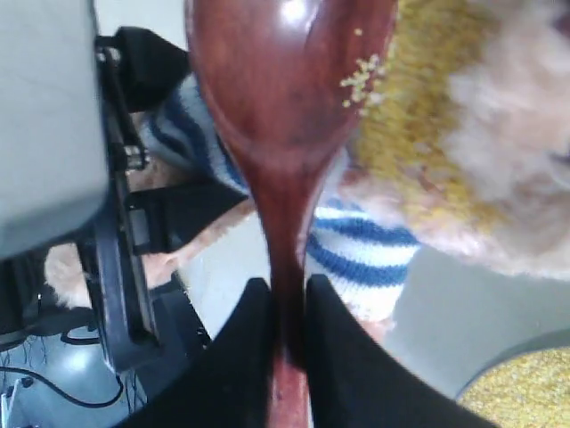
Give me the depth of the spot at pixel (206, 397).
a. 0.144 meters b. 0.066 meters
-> b. 0.066 meters
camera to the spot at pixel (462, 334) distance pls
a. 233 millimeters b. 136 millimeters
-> a. 233 millimeters
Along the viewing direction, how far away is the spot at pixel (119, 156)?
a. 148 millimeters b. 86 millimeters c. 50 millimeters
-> a. 148 millimeters
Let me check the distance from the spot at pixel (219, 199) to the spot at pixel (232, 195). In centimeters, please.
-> 0.6 centimeters
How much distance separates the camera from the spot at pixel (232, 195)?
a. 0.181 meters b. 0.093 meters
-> a. 0.181 meters
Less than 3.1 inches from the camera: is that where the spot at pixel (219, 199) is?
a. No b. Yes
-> a. No
